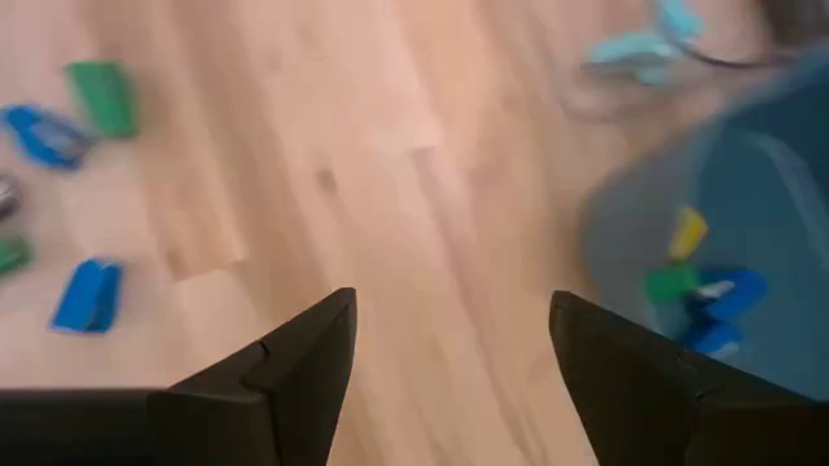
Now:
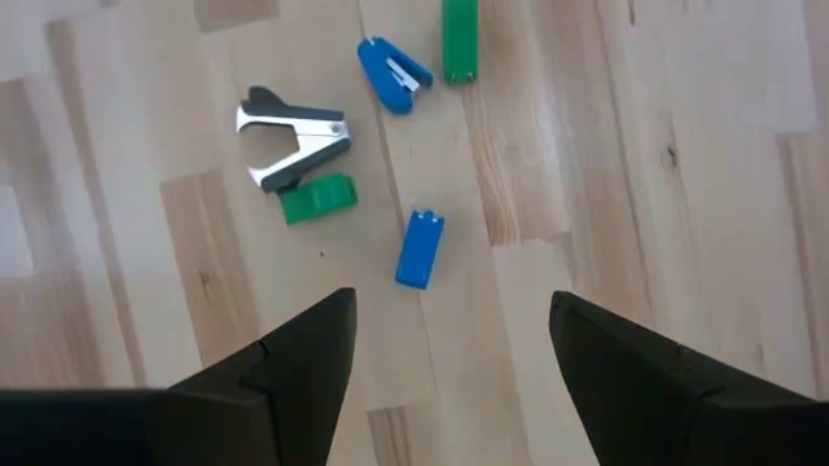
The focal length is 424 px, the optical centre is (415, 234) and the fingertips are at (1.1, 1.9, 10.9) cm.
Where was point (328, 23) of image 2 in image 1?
out of view
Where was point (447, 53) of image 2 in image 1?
[90, 111]
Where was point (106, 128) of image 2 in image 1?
out of view
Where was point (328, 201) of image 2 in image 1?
out of view
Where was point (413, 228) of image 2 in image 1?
[77, 277]
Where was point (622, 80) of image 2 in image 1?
[272, 120]
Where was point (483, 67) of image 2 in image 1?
[148, 119]
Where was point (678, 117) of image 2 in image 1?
[326, 148]
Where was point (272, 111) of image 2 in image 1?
out of view
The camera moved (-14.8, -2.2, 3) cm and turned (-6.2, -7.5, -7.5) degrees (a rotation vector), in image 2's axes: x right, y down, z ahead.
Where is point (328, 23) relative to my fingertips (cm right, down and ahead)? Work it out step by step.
Same point in image 1: out of view, so can't triangulate
Estimated depth ~ 22.6 cm
Right of the camera = (x - centre x) * depth / focal length = (328 - 415) * 22.6 / 424 = -4.6 cm
Down from the camera = (y - centre y) * depth / focal length = (23 - 234) * 22.6 / 424 = -11.2 cm
From the fingertips = (right, down, depth) - fingertips = (-4.6, -11.2, 22.6) - (1.1, 1.9, 10.9) = (-5.7, -13.1, 11.7) cm
Would the fingertips close on that exact spot? no
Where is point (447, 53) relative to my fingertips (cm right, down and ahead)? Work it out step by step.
Same point in image 1: (90, 111)
Lens distortion: small
Corrected for the turn = (90, 111) rotated by (6.2, 7.5, 7.5) degrees = (180, 36)
Disparity in x = 180 - 447 = -267 px
Pixels from centre = 180 - 415 = -235 px
Depth = (focal length * move right - pixels from centre * move ahead) / disparity = (424 * (-14.8) - (-235) * 3) / (-267) = (-6275.2 - (-705)) / (-267) = -5570.2 / (-267) = 20.9 cm
Right of the camera = (x - centre x) * depth / focal length = (447 - 415) * 20.9 / 424 = 1.6 cm
Down from the camera = (y - centre y) * depth / focal length = (53 - 234) * 20.9 / 424 = -8.9 cm
From the fingertips = (right, down, depth) - fingertips = (1.6, -8.9, 20.9) - (1.1, 1.9, 10.9) = (0.5, -10.8, 10.0) cm
Would the fingertips close on that exact spot? no
